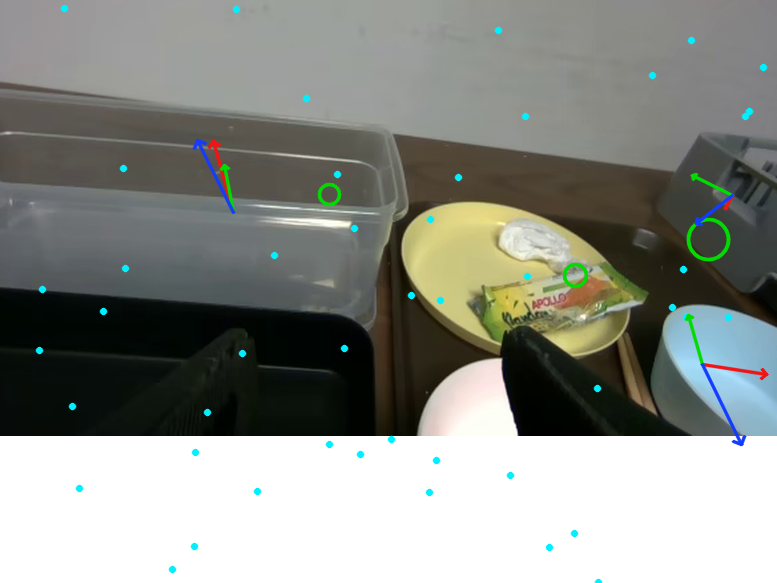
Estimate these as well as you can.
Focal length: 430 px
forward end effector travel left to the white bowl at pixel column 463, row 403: 86 millimetres
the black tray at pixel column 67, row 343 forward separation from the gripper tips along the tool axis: 119 millimetres
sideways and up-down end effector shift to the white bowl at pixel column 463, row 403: 47 millimetres to the right / 126 millimetres down
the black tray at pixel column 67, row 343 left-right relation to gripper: Left
